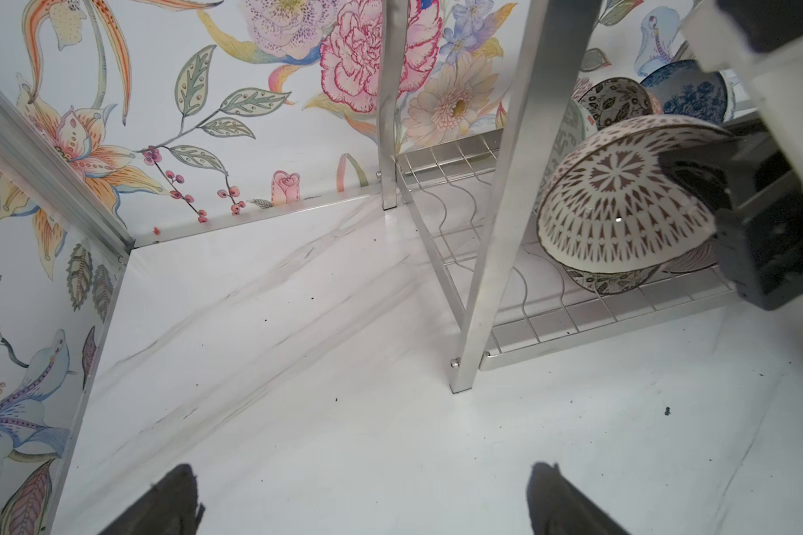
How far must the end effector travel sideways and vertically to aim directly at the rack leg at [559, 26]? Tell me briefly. Slide 64 mm to the right and 110 mm up.
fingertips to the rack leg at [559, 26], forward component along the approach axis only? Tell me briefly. Roughly 69 mm ahead of the tips.
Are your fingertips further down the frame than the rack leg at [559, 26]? Yes.
